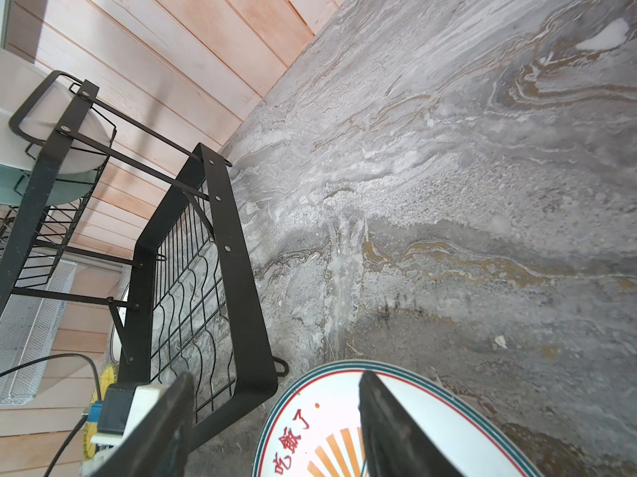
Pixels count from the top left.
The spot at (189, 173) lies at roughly 488 millimetres from the camera.
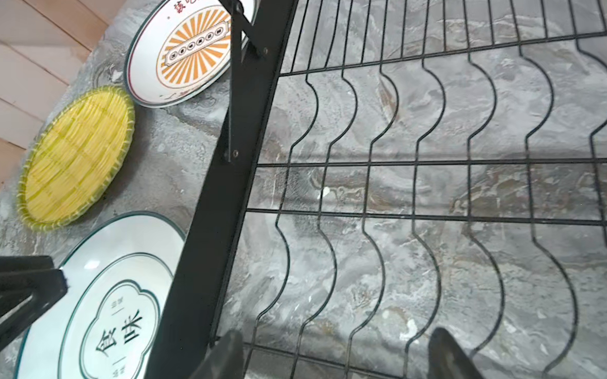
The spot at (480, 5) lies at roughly 279 millimetres from the camera.
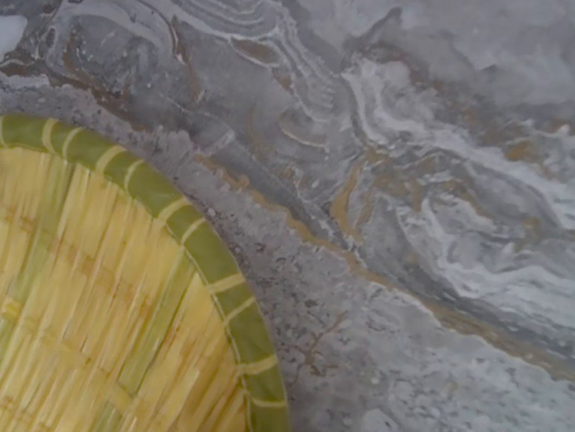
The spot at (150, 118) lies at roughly 122 millimetres from the camera.
